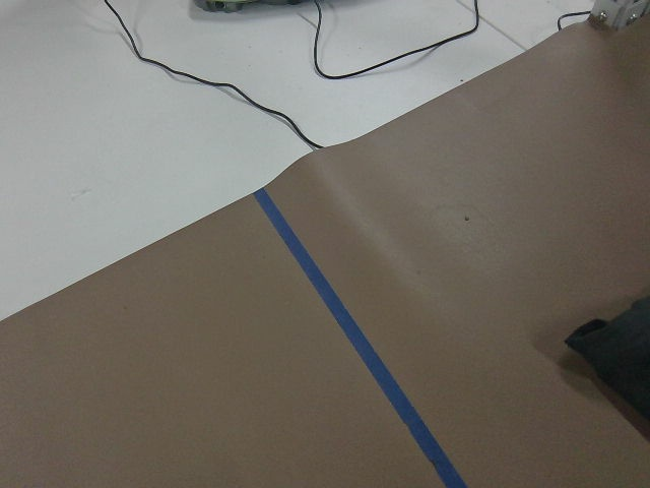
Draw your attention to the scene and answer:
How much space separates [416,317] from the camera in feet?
1.052

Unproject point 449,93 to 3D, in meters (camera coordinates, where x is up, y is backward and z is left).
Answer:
(0.138, -0.425, -0.111)

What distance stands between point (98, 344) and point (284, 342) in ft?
0.434

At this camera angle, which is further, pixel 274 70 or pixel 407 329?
pixel 274 70

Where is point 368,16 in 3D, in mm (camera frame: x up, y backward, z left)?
(325, -667, -60)

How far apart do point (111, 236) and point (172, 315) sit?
215mm

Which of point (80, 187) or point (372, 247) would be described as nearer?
point (372, 247)

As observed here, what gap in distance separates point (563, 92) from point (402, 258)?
222 mm

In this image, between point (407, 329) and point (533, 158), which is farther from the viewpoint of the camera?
point (533, 158)

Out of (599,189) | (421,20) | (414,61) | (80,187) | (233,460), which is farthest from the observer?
(421,20)

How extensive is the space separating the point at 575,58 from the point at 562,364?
29.4 centimetres

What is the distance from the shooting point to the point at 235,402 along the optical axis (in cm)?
30.3

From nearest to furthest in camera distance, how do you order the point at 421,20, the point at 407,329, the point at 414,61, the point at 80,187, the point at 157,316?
the point at 407,329
the point at 157,316
the point at 80,187
the point at 414,61
the point at 421,20

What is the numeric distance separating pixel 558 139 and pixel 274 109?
1.091 ft

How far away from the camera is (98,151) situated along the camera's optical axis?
1.878 feet

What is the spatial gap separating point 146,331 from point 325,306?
0.127m

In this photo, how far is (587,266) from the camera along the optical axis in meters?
0.328

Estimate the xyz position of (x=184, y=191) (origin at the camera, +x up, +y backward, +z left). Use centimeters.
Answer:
(6.2, -52.9, 15.8)

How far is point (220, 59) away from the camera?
25.38 inches

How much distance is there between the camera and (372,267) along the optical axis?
343 mm

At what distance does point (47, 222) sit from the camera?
20.56 inches

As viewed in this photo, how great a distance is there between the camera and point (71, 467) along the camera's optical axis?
29.1 centimetres

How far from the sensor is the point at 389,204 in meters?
0.369
